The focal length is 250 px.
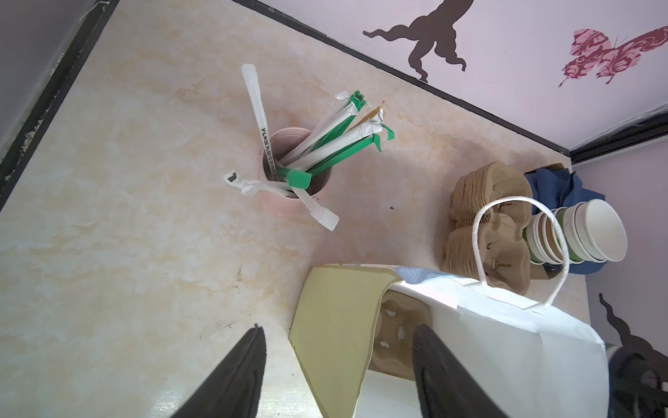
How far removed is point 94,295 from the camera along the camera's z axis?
320mm

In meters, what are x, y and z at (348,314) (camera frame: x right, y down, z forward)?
(0.012, 0.083, 0.212)

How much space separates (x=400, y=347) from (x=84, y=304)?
44.2 centimetres

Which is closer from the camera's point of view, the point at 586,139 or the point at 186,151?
the point at 186,151

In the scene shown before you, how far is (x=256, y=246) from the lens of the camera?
39.2 centimetres

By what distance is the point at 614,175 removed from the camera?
66.6 cm

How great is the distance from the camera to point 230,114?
419 mm

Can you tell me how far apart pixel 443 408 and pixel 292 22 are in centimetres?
60.9

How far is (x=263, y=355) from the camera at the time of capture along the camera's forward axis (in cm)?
9.8

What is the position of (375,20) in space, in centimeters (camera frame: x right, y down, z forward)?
(8.5, -36.5, 49.7)

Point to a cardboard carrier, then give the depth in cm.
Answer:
[400, 335], 41.3 cm

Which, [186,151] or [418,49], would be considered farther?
[418,49]

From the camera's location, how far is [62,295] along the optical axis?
31.1cm

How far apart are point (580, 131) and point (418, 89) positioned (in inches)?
20.68

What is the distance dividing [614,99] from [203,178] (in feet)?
3.075

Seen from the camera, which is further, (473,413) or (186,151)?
(186,151)

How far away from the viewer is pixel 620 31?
44.9 centimetres

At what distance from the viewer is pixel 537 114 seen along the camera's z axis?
2.155 ft
